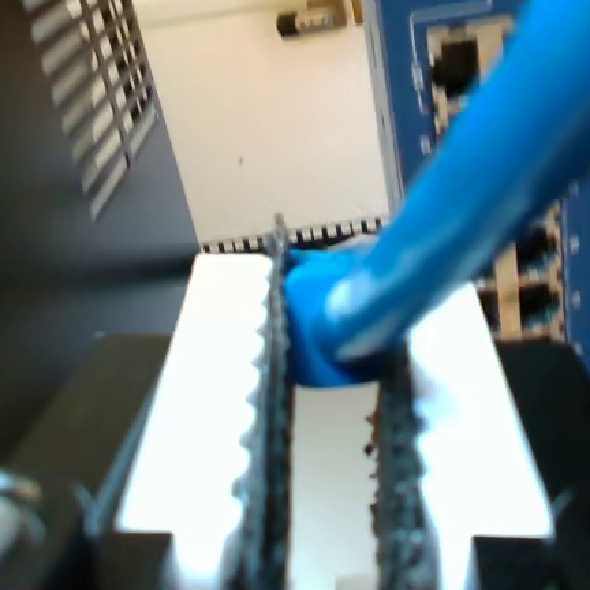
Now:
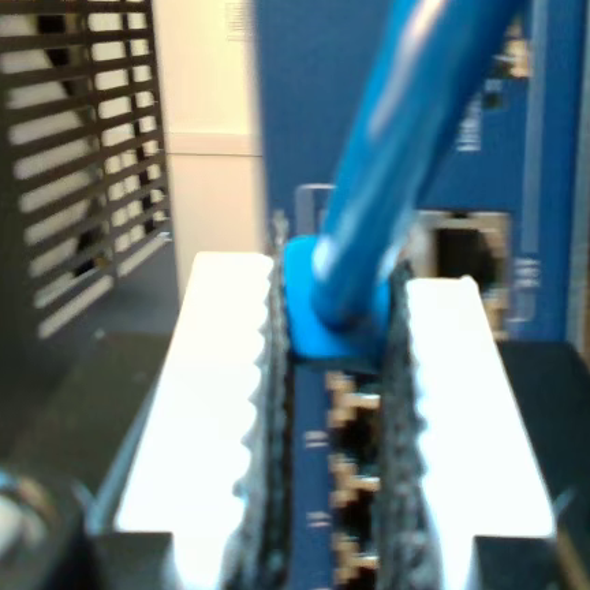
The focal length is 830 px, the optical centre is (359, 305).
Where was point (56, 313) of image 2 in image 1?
[97, 199]
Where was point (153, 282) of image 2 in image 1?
[156, 159]
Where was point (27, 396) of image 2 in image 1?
[96, 275]
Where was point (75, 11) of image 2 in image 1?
out of view
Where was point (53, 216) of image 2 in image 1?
[73, 112]
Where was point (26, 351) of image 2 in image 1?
[85, 236]
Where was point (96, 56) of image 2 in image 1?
out of view
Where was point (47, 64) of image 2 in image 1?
out of view
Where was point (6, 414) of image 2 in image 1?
[85, 292]
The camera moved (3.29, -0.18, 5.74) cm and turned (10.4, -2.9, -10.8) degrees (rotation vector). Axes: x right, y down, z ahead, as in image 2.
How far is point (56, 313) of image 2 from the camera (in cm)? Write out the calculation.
Match in image 1: (97, 199)
Lens distortion: small
With the camera's turn undone = (97, 199) rotated by (-10.4, 2.9, 10.8) degrees = (155, 308)
Parallax in x = 155 − 56 = 99 px
Pixels from centre = 155 − 359 = -204 px
Depth = (focal length × move right − pixels from centre × move ahead) ÷ parallax = (830 × 3.29 − (-204) × 5.74) ÷ 99 = (2730.7 − (-1170.96)) ÷ 99 = 3901.66 ÷ 99 = 39.4 cm
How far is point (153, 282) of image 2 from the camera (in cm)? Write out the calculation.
Match in image 1: (156, 159)
Lens distortion: small
With the camera's turn undone = (156, 159) rotated by (-10.4, 2.9, 10.8) degrees = (219, 281)
Parallax in x = 219 − 153 = 66 px
Pixels from centre = 219 − 359 = -140 px
Depth = (focal length × move right − pixels from centre × move ahead) ÷ parallax = (830 × 3.29 − (-140) × 5.74) ÷ 66 = (2730.7 − (-803.6)) ÷ 66 = 3534.3 ÷ 66 = 53.6 cm
